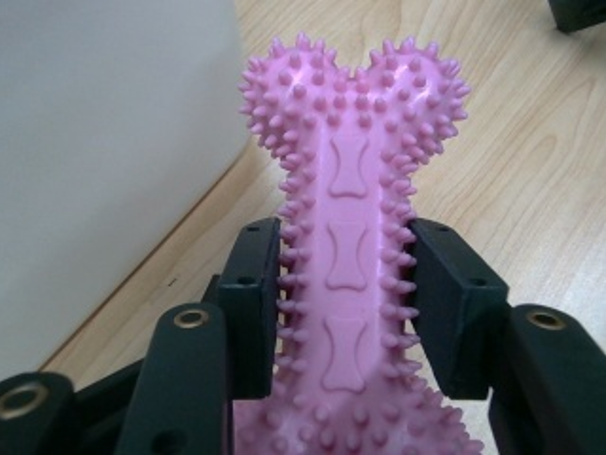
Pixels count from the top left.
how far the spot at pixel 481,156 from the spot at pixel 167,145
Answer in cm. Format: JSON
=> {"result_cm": 16}
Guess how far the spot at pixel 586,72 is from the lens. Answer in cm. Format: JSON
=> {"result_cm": 24}
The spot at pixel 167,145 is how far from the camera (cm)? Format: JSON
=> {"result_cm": 16}
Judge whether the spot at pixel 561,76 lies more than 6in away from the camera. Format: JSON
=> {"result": true}
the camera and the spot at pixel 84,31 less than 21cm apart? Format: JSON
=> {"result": true}
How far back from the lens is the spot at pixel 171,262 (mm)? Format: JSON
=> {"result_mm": 205}
